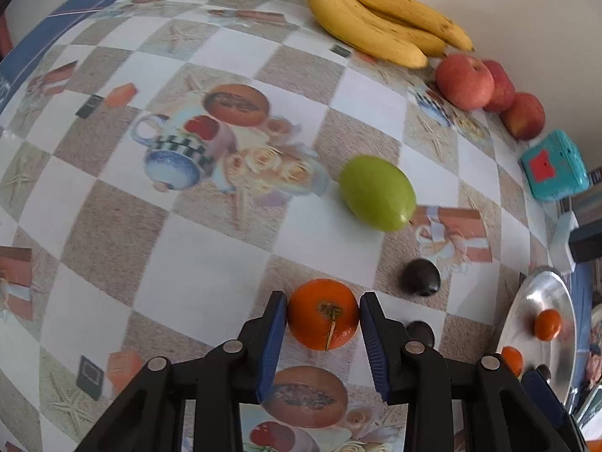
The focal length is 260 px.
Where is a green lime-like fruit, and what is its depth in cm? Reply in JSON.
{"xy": [375, 189], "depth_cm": 14.0}
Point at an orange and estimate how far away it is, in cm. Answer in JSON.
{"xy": [324, 316], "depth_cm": 10.9}
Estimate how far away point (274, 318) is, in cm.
9.3
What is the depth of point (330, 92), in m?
0.192
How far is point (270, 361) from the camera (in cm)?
7.8
